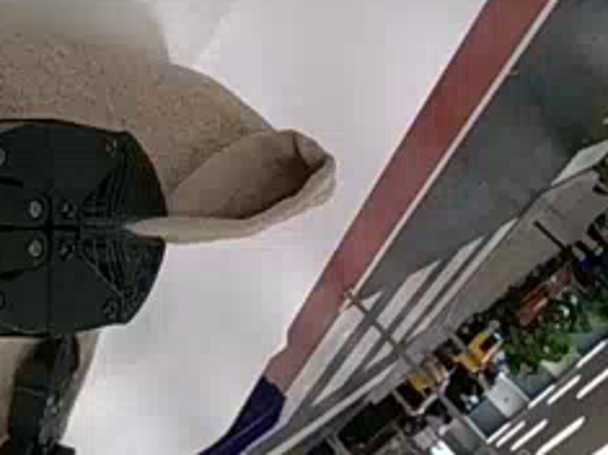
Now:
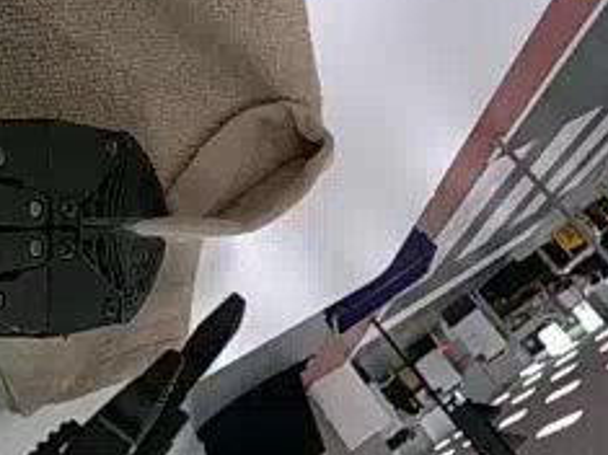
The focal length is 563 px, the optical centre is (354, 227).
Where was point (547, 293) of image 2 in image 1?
[404, 435]
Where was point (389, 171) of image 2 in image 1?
[223, 361]
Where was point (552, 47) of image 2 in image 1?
[392, 213]
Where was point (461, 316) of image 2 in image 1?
out of view
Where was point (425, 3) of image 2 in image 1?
[241, 267]
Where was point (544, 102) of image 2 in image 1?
[388, 257]
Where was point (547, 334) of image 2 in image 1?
out of view
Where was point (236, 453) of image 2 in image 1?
out of view
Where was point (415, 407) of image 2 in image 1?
out of view
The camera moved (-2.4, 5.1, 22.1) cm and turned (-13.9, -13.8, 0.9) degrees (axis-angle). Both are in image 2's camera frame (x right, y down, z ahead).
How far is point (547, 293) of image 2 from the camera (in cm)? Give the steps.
Same point in image 1: (404, 435)
Lens distortion: small
Without the rotation = (404, 435) rotated by (13.9, 13.8, -0.9) degrees = (542, 294)
Parallax in x = 542 - 547 = -5 px, too small to triangulate
Depth ≈ 932.0 cm
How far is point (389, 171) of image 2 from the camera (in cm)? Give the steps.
Same point in image 1: (223, 361)
Lens distortion: small
Without the rotation = (223, 361) rotated by (13.9, 13.8, -0.9) degrees = (364, 221)
Parallax in y = 221 - 171 = 50 px
Pixels from centre = 221 - 227 = -6 px
Depth = (focal length · move down - pixels from centre · move ahead) / parallax = (563 · 5.1 - (-6) · 22.1) / 50 = (2871.3 - (-132.6)) / 50 = 3003.9 / 50 = 60.1 cm
